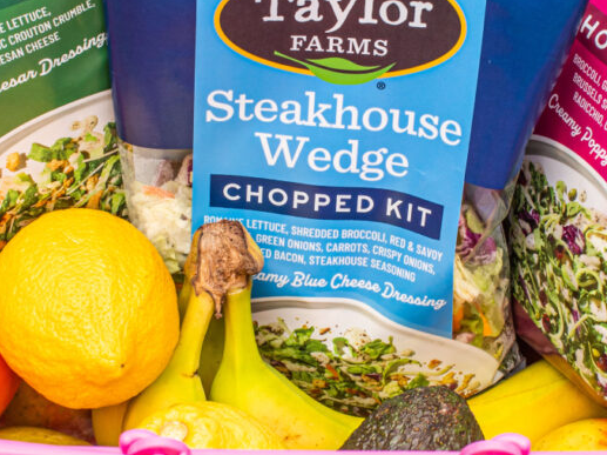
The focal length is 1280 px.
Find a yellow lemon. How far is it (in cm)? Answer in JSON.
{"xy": [83, 307], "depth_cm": 53.6}
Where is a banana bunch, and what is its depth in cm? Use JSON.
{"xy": [276, 392], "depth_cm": 60.5}
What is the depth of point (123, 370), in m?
0.541
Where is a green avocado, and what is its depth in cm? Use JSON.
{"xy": [418, 423], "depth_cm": 53.5}
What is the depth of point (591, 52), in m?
0.587
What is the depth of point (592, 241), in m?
0.598
